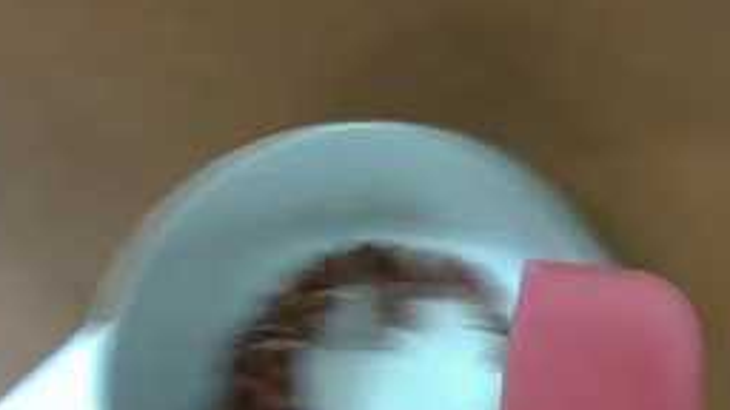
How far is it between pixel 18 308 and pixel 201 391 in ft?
0.355

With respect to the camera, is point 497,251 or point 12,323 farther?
point 12,323

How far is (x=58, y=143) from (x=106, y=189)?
0.026 m

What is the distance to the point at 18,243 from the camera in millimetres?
335

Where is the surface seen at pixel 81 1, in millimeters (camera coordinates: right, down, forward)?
(-102, -74, 371)

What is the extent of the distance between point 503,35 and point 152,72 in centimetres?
12.7

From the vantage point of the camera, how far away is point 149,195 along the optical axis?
33.4 cm

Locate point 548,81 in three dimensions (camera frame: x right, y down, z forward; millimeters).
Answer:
(65, -43, 326)

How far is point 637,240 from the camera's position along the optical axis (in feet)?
0.974

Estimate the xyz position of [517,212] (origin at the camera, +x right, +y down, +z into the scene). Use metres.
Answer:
(0.038, 0.002, 0.228)

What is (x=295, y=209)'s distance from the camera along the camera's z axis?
25.0 centimetres

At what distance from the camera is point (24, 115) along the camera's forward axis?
35.6 centimetres

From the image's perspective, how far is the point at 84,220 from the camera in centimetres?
33.5

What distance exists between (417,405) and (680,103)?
0.482 feet

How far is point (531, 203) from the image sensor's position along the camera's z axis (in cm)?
22.0

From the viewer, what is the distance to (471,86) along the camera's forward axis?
0.330 metres

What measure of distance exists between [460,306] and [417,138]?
52 millimetres

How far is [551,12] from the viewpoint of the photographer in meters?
0.336

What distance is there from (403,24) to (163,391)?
0.169 m
